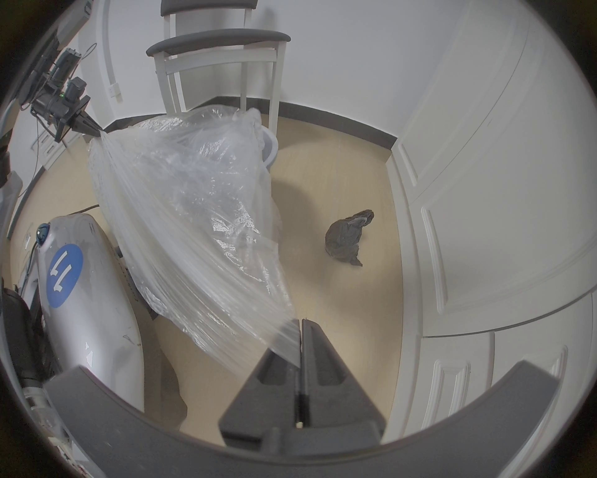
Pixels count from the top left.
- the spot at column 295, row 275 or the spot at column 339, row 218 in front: The spot at column 295, row 275
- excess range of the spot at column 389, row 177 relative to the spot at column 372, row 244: 199 mm
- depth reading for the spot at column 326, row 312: 368 mm
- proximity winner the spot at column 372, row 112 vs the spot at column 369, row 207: The spot at column 369, row 207
